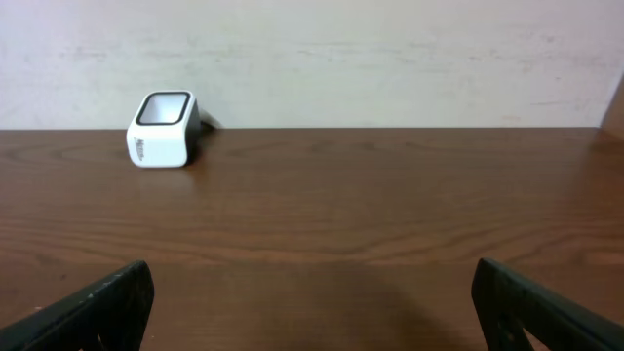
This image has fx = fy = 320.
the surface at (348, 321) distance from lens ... 264 millimeters
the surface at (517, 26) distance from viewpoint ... 528 millimeters
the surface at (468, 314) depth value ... 267 millimeters
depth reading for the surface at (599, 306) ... 273 millimeters
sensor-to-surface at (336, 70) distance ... 565 millimeters
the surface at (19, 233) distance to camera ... 364 millimeters
